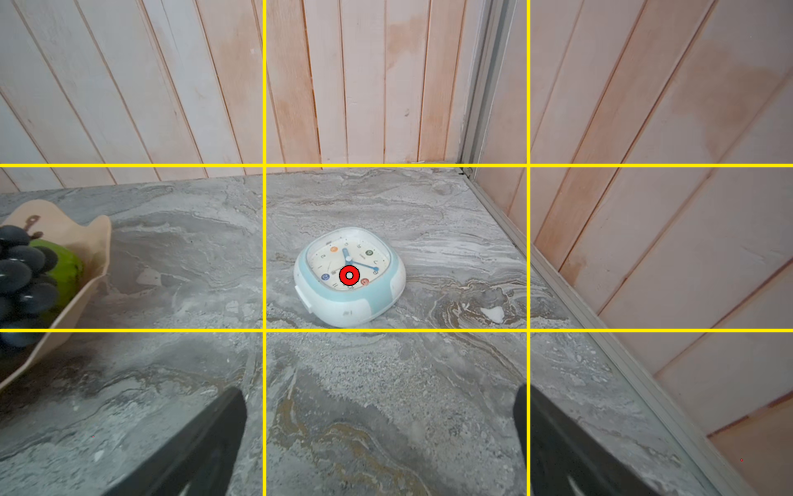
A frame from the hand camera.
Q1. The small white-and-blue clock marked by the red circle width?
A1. 3.8 in, roughly.

